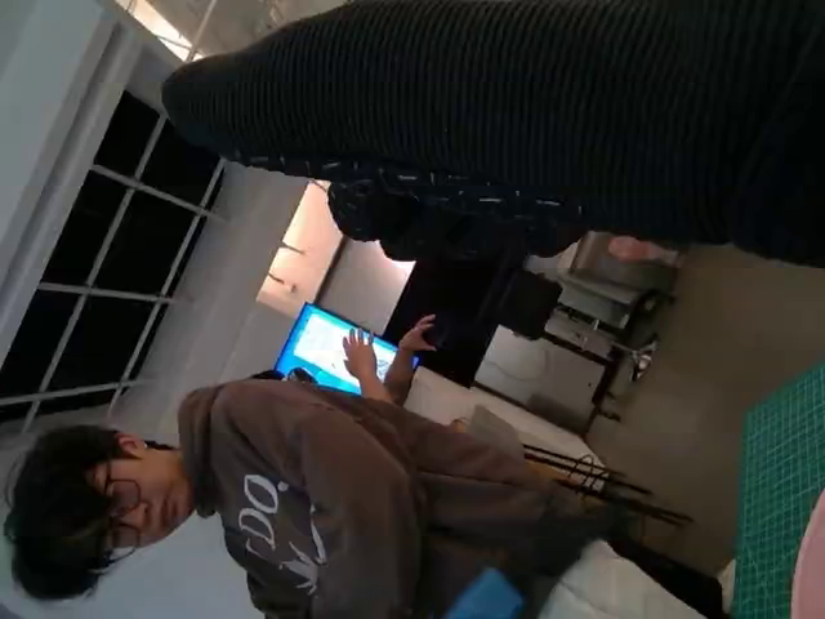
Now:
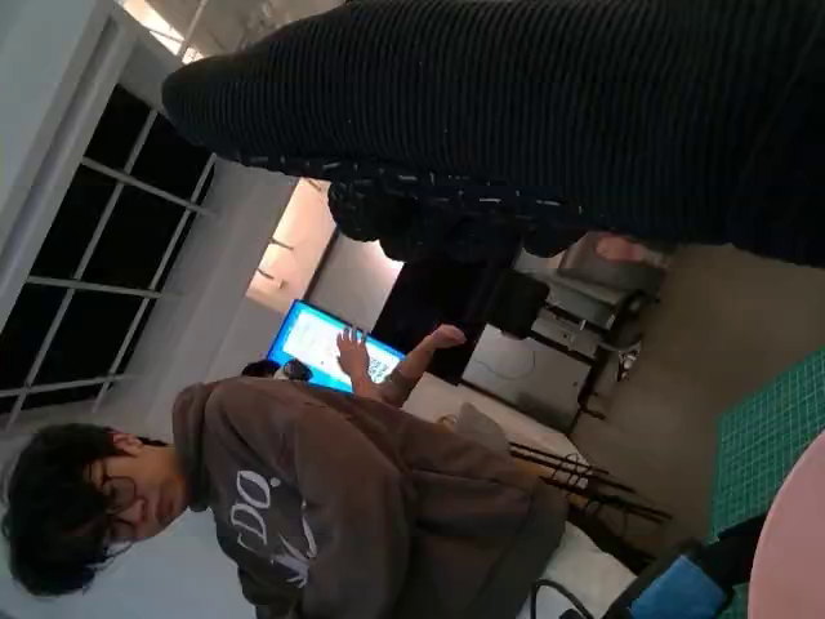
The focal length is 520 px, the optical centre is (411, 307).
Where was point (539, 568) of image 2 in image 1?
[556, 573]
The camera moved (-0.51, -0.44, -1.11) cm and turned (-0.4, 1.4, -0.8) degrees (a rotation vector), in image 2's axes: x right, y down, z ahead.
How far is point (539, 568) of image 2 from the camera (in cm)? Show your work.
In image 1: (556, 573)
Lens distortion: small
Without the rotation = (556, 573) rotated by (0.4, -1.4, 0.8) degrees = (538, 569)
Shift in x = 538 − 539 = -1 px, too small to triangulate
Depth ≈ 70.0 cm
